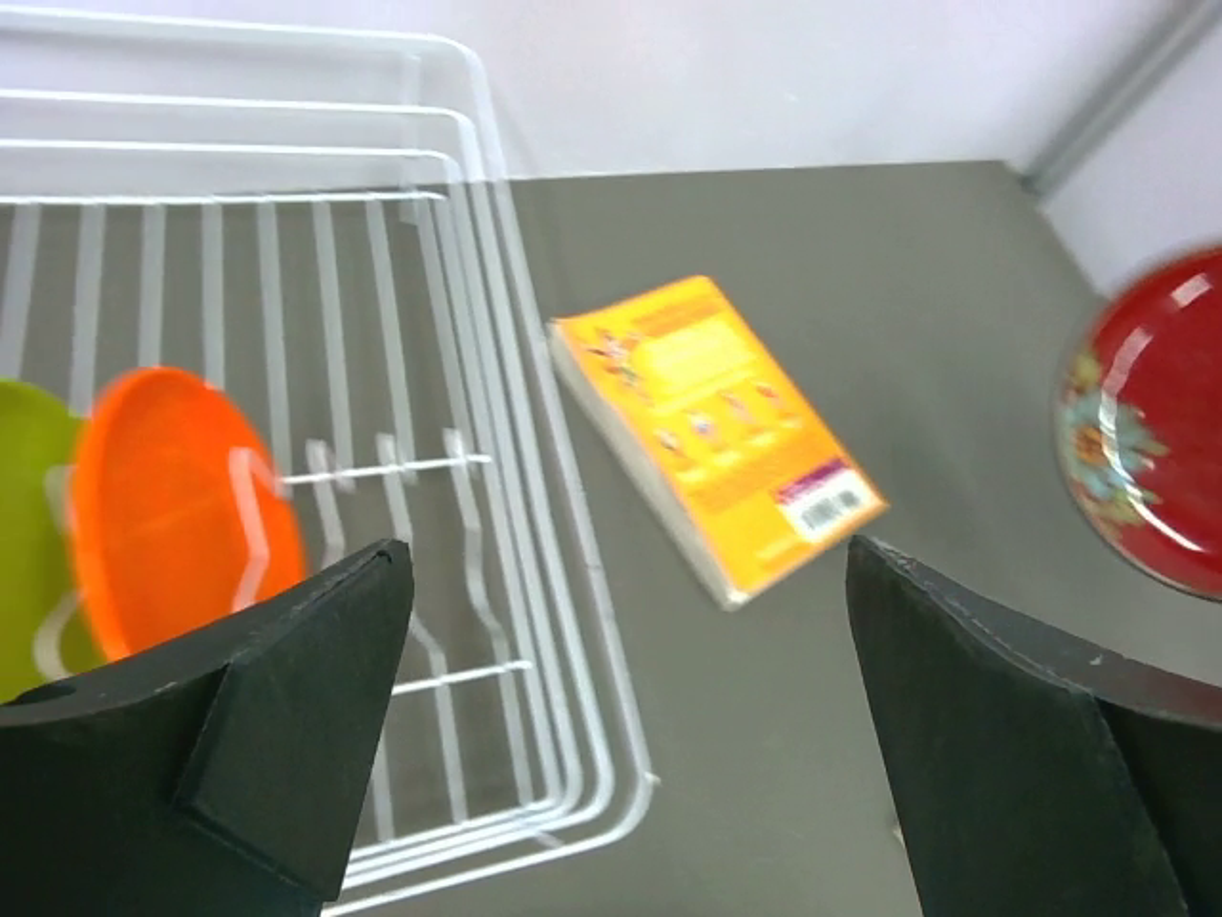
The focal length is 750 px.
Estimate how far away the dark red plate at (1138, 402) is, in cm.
32.9
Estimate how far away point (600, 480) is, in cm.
43.2
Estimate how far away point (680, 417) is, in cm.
44.6
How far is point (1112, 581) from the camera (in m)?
0.492
